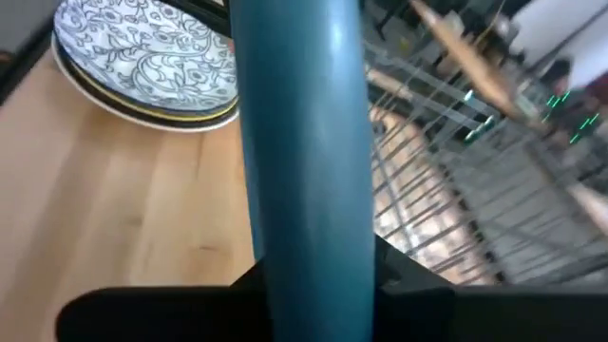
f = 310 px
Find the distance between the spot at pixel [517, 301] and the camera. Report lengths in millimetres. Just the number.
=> 36
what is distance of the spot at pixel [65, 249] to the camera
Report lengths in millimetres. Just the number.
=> 242
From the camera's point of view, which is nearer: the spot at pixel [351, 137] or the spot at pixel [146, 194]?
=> spot at pixel [351, 137]
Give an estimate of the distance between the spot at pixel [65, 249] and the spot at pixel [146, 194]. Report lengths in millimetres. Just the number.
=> 82
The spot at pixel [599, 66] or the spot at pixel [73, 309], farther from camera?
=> spot at pixel [599, 66]
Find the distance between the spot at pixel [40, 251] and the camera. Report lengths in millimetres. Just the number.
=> 233
